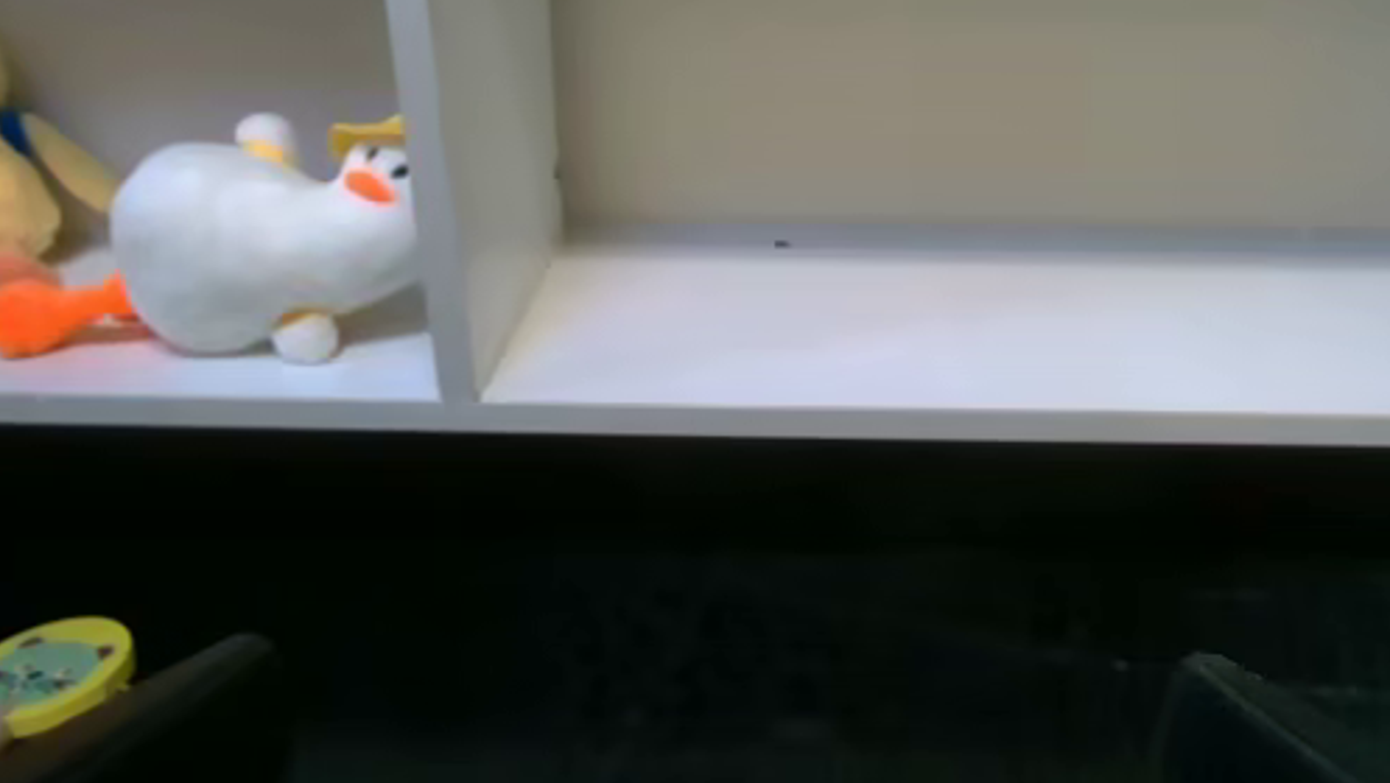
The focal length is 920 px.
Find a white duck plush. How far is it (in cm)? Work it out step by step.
Location: (261, 253)
Opposite edges: (194, 351), (198, 144)
Apparent size = sqrt((198 - 194)**2 + (351 - 144)**2) = 207 px
True size ~ 7.2 cm
Depth = focal length * true size / apparent size = 920 * 7.2 / 207 = 32.0 cm
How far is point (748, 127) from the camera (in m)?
0.452
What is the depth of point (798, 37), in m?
0.432
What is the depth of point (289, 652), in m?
0.321
